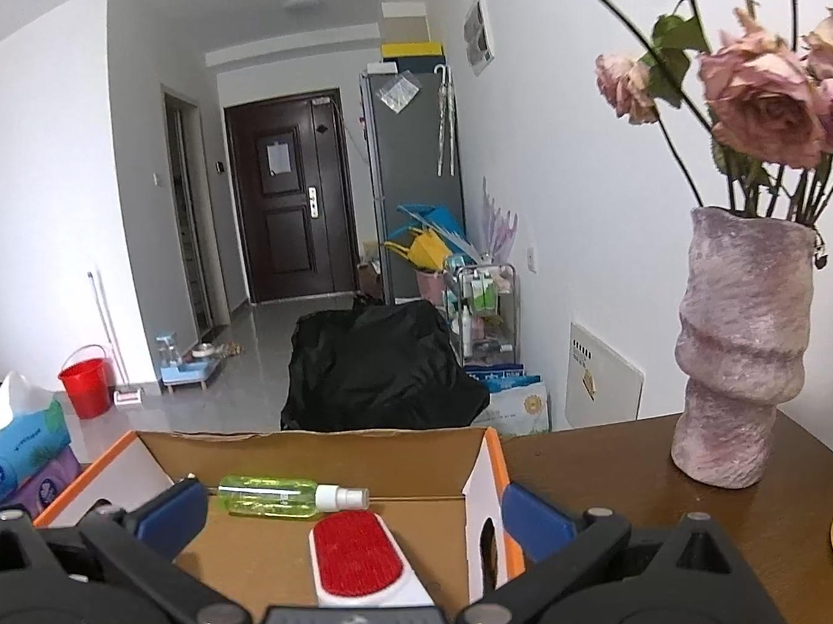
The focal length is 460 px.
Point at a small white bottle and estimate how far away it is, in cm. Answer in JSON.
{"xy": [464, 319], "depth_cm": 182.3}
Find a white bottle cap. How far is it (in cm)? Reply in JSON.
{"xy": [332, 498], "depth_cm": 35.2}
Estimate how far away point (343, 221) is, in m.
4.339
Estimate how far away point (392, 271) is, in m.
2.860
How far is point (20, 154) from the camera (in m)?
2.026
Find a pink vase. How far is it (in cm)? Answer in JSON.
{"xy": [743, 341], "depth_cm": 25.5}
